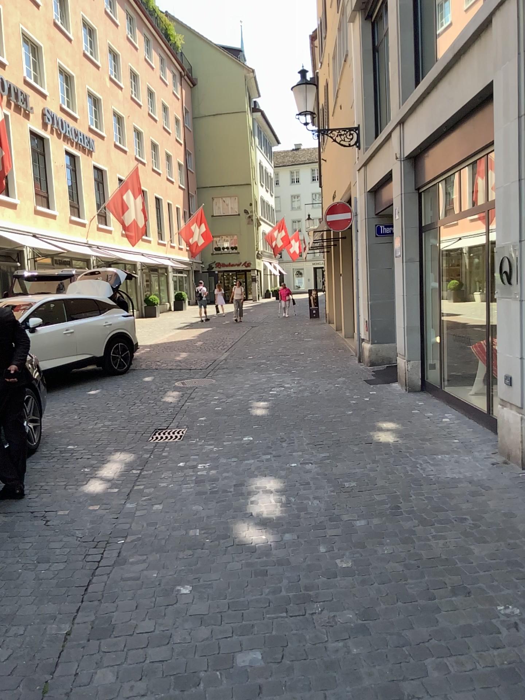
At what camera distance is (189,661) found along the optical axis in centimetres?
251

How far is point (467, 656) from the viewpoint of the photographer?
2.39m

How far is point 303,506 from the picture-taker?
4.14 m

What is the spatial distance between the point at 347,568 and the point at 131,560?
1.28 meters

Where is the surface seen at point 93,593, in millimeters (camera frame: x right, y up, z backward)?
(-913, -1313, -3119)

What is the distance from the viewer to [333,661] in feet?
7.99

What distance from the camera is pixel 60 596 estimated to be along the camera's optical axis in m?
3.11

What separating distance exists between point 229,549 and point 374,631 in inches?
45.9

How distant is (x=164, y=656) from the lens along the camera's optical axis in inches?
101

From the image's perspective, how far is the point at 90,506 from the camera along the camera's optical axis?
14.3ft

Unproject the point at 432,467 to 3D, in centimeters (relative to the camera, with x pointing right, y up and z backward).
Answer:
(136, -97, -471)

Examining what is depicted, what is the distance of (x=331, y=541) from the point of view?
355 centimetres

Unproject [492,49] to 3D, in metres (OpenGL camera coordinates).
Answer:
(1.78, 2.33, -4.55)

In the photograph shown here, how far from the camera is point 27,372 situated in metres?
4.95

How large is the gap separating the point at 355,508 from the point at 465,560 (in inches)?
37.8
